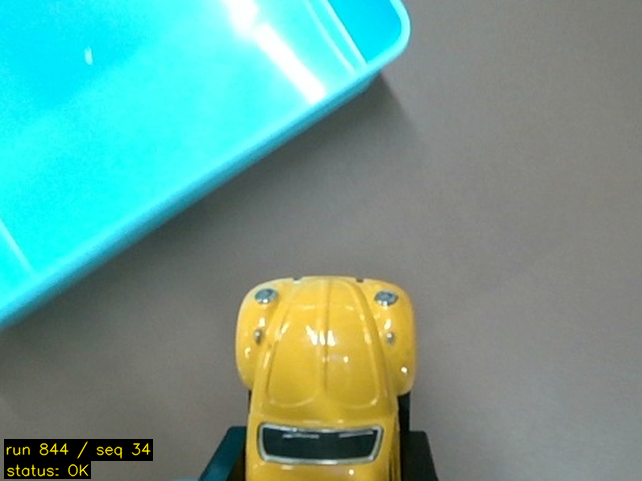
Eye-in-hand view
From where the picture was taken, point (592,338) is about 368 mm away.
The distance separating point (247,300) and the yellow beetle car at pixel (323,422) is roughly 41 mm.
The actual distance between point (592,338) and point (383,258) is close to 159 mm.
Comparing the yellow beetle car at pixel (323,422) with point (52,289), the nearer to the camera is the yellow beetle car at pixel (323,422).
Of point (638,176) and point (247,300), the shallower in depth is point (247,300).
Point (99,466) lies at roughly 382 mm from the camera.
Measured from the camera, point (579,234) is 363 mm away.
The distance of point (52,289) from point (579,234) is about 345 mm.
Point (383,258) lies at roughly 368 mm from the camera.
